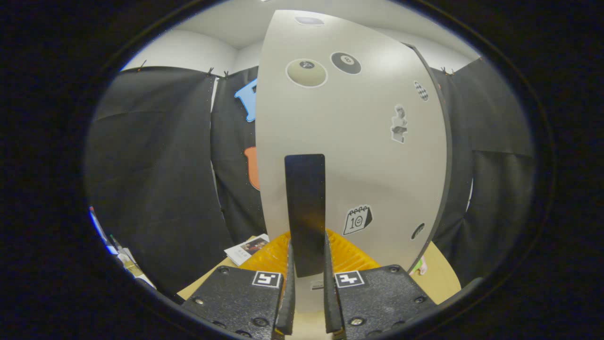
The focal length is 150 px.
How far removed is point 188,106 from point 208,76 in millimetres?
364

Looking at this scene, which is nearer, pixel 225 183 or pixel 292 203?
pixel 292 203

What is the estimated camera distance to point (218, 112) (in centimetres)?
85.0

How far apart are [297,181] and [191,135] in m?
0.956

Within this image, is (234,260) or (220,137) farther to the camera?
(220,137)

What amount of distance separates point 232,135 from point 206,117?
261 mm

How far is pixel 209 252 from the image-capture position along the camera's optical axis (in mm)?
730

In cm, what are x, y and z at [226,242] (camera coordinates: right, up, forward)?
(-57.6, -58.6, 86.2)

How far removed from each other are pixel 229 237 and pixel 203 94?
1185 millimetres

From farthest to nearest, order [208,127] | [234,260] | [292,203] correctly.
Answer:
1. [208,127]
2. [234,260]
3. [292,203]

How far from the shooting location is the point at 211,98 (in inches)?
31.36

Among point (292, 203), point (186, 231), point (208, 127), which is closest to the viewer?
point (292, 203)

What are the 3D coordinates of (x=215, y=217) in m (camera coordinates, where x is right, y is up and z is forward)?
(-0.604, -0.351, 0.832)

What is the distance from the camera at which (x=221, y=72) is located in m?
0.853

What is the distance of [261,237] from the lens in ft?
2.259

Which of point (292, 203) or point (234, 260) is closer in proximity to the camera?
point (292, 203)

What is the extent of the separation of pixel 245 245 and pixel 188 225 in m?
0.436

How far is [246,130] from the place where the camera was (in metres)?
0.843

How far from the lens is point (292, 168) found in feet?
0.378

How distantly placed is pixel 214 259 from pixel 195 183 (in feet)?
2.105

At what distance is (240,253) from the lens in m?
0.535

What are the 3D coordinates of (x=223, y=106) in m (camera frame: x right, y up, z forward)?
(-0.580, 0.519, 0.853)

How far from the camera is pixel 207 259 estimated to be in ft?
2.305
